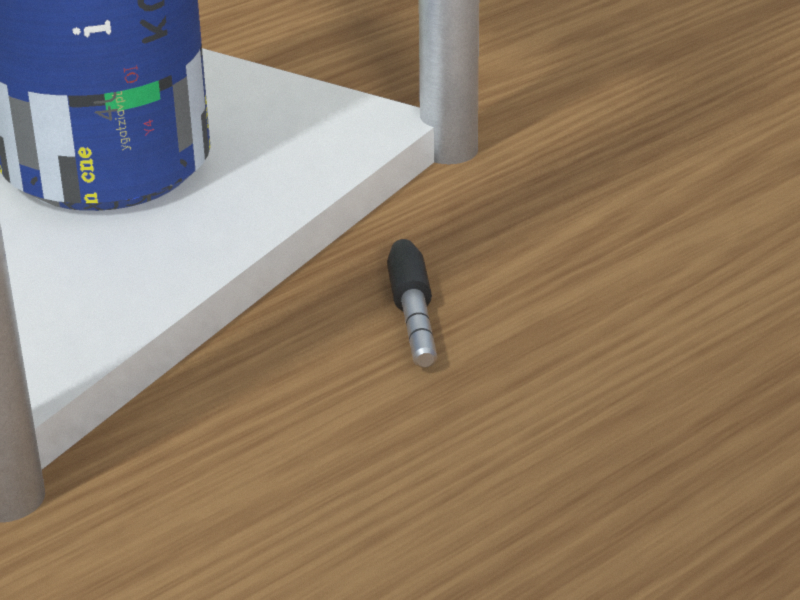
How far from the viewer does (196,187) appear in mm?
507

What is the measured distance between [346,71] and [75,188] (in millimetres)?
144

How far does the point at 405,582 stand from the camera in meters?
0.381

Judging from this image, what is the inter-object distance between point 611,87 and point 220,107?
13.5 centimetres

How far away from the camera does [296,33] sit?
24.68 inches

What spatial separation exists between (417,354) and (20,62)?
136 mm

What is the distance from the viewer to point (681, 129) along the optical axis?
559mm

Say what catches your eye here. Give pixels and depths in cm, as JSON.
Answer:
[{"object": "plug", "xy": [413, 298], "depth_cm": 46.2}]

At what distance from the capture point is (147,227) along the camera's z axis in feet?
1.600

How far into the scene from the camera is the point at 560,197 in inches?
20.59

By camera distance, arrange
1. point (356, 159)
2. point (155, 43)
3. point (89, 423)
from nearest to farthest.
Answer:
point (89, 423) < point (155, 43) < point (356, 159)

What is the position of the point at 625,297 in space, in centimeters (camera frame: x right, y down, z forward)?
(6.2, -0.1, 47.6)

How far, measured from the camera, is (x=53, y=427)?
0.415 meters

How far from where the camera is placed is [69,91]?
1.538 ft

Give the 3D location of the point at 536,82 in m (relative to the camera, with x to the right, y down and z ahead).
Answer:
(0.047, -0.075, 0.590)

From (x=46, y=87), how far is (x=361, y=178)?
97 millimetres

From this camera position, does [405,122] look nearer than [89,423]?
No

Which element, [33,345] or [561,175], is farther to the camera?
[561,175]
